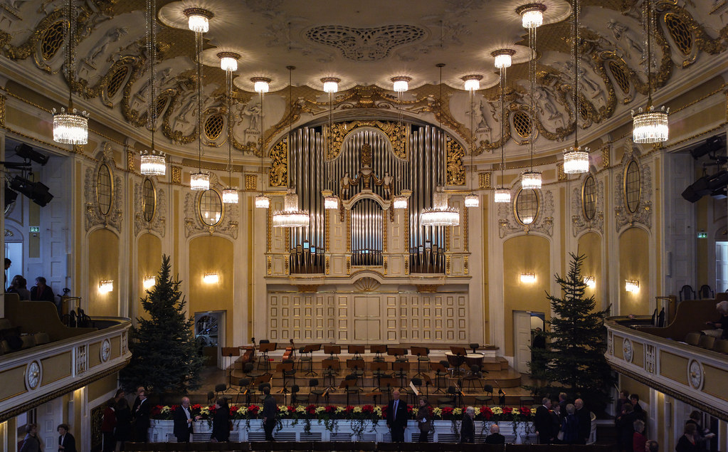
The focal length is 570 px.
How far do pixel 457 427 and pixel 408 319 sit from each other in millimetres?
7541

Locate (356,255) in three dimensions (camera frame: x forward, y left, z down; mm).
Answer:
(20500, 255, 1047)

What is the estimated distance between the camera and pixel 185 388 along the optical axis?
47.8 feet

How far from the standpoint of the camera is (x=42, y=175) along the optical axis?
1316cm

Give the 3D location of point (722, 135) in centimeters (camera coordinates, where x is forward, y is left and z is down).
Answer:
(1075, -675, -170)

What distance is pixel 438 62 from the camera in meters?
15.6

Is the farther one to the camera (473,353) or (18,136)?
(473,353)

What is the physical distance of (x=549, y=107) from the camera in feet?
58.6

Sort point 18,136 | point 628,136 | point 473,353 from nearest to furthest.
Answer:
point 18,136 → point 628,136 → point 473,353

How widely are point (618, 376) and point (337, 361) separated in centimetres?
731

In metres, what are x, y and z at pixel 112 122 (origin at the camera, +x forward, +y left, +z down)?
(14.62, 6.44, -2.66)

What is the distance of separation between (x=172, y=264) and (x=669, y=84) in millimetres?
14688

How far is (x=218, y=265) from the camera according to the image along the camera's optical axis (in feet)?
65.4

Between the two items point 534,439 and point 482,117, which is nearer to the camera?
point 534,439

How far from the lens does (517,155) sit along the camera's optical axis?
64.5 feet

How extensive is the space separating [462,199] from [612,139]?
6398 mm

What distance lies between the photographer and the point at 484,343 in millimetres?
20156

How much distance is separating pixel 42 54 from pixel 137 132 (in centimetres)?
460

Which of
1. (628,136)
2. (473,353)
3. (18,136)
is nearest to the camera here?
(18,136)

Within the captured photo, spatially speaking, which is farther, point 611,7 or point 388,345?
point 388,345

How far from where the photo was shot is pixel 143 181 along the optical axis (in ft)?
55.8

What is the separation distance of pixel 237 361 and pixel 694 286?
13.3 metres

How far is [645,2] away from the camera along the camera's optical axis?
11023mm
